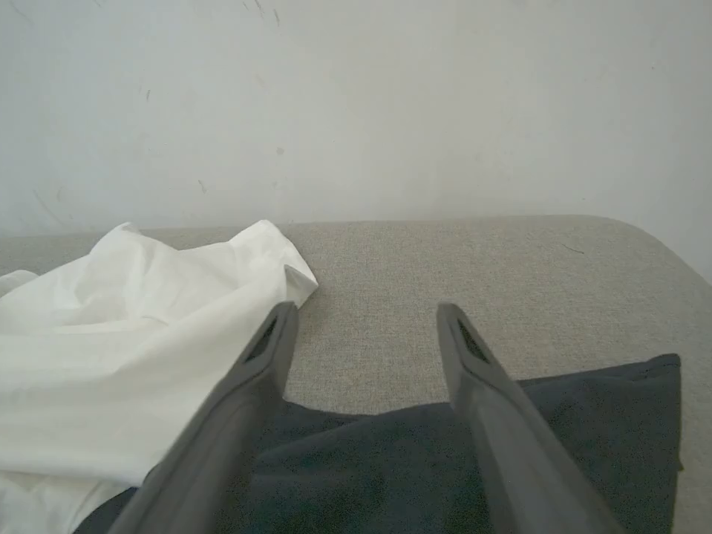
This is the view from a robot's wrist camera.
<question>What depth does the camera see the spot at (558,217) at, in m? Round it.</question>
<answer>0.43 m.</answer>
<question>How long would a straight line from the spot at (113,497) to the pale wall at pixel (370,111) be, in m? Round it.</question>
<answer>0.44 m.</answer>
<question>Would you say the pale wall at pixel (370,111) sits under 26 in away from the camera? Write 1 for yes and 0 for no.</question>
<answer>1</answer>
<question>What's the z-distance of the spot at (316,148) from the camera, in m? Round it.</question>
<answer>0.49 m.</answer>
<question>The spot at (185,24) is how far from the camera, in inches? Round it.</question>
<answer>16 in.</answer>
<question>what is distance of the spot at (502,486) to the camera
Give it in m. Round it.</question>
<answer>0.06 m.</answer>
